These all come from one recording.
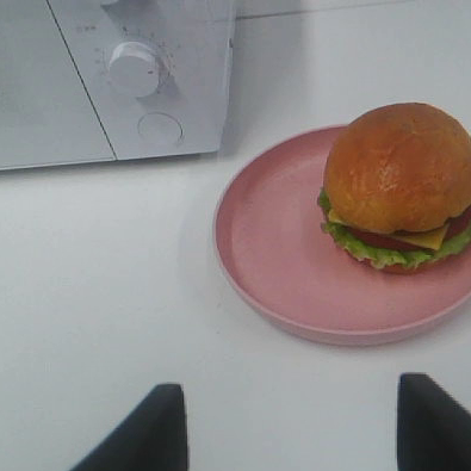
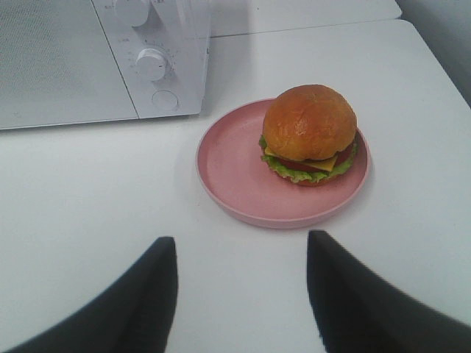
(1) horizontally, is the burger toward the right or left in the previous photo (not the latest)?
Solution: right
